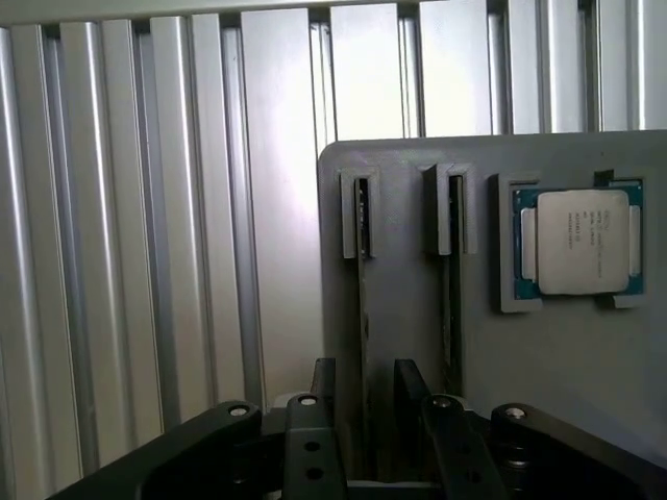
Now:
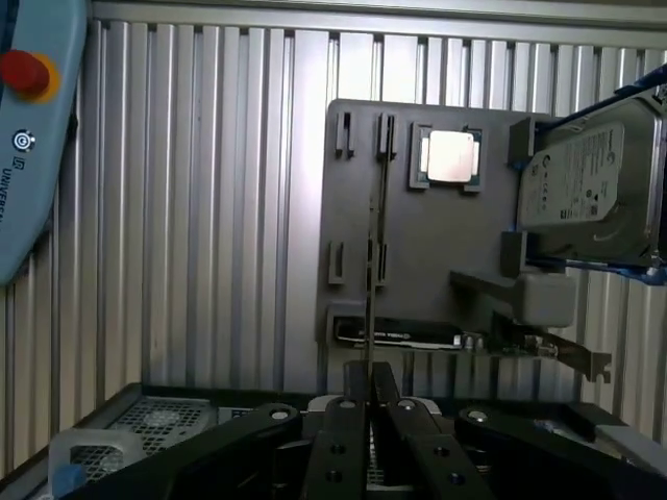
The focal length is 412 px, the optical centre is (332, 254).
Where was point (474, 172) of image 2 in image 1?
[634, 269]
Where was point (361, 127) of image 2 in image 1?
[389, 196]
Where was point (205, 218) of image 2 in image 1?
[106, 393]
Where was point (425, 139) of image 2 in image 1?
[527, 210]
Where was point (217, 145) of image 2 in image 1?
[114, 251]
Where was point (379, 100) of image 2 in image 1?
[421, 130]
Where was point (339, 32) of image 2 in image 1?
[328, 7]
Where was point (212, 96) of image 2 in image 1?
[92, 159]
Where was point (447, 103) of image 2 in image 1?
[556, 126]
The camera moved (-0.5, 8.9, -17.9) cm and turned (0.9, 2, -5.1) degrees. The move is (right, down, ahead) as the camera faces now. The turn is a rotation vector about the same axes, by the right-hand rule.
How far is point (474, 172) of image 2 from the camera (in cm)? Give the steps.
In image 1: (634, 269)
Lens distortion: small
Corrected for the turn = (634, 269) rotated by (-0.9, -2, 5.1) degrees = (610, 301)
Shift in x = 610 - 474 = 136 px
Pixels from centre = 610 - 332 = 278 px
Depth = (focal length × move right - pixels from centre × move ahead) / shift = (412 × (-0.5) - 278 × (-17.9)) / 136 = (-206 - (-4976.2)) / 136 = 4770.2 / 136 = 35.1 cm
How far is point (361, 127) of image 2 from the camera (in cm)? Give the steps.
In image 1: (389, 196)
Lens distortion: small
Corrected for the turn = (389, 196) rotated by (-0.9, -2, 5.1) degrees = (379, 207)
Shift in y = 207 - 127 = 80 px
Pixels from centre = 207 - 254 = -47 px
Depth = (focal length × move down - pixels from centre × move ahead) / shift = (412 × 8.9 - (-47) × (-17.9)) / 80 = (3666.8 - 841.3) / 80 = 2825.5 / 80 = 35.3 cm
